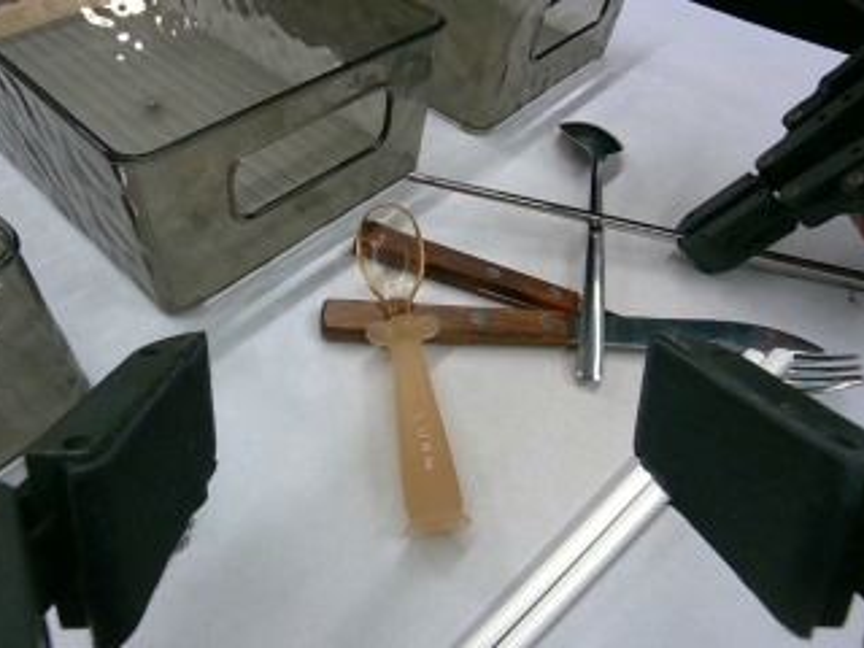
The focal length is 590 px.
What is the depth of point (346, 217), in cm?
27.7
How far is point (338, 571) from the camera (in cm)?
17.9
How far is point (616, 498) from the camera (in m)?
0.20
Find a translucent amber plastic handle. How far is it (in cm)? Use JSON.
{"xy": [433, 506], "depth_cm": 17.8}
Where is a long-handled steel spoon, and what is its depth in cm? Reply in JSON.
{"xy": [589, 136], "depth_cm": 31.6}
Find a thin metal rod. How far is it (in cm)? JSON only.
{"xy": [854, 279], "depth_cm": 26.8}
